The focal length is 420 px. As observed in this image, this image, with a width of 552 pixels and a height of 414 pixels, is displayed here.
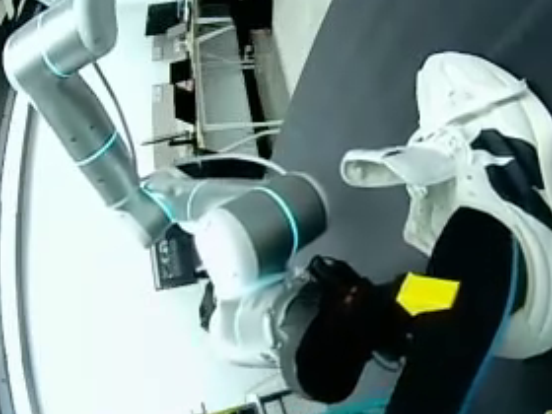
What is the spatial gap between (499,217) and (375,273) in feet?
1.264

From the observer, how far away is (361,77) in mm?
600

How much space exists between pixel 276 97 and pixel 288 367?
11.966 ft

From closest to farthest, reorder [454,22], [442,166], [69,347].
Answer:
[442,166] → [454,22] → [69,347]

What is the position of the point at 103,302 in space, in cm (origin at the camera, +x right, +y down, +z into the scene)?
(-146.4, 71.5, 318.7)

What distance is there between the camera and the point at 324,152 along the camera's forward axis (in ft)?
2.527

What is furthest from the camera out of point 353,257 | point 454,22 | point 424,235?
point 353,257

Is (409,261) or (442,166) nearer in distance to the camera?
(442,166)

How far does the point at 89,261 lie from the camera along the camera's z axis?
10.841 ft

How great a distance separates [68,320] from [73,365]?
1.195ft

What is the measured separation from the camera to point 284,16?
11.241ft

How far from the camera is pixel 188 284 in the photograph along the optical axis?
325.0 centimetres

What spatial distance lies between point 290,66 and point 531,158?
10.694 ft

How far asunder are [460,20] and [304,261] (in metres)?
0.701

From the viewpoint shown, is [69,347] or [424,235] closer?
[424,235]

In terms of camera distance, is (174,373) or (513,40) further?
(174,373)

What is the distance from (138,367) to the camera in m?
3.027

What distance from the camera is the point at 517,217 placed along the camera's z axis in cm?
24.6

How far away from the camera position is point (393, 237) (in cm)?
56.0

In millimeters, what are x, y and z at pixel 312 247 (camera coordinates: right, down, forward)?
(79, 88, 903)

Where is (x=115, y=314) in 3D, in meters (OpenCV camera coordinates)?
(-1.355, 0.806, 3.165)

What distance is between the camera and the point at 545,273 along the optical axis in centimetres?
22.9

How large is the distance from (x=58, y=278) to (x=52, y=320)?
34.4cm
